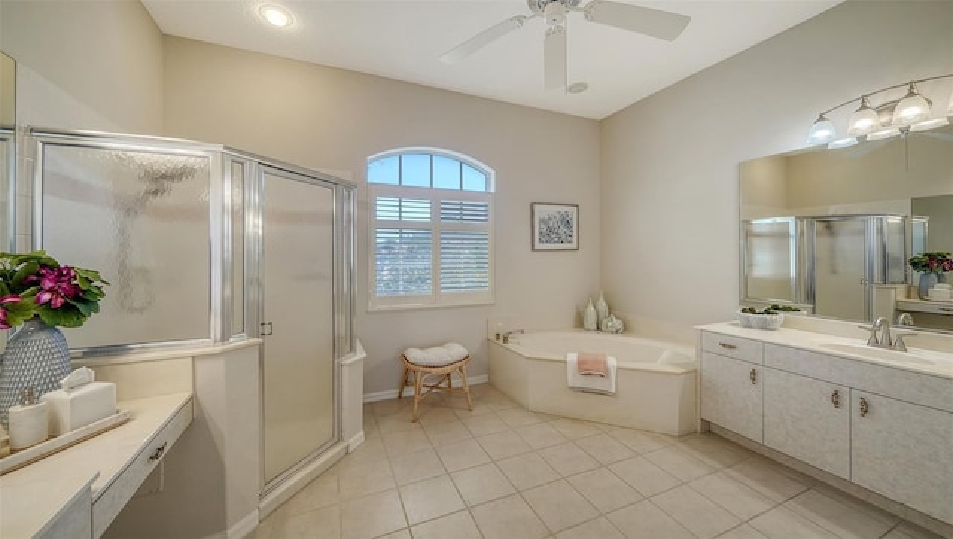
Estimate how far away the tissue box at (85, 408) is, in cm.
111.1
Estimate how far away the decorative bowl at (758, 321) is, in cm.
241.0
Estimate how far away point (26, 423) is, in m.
1.016
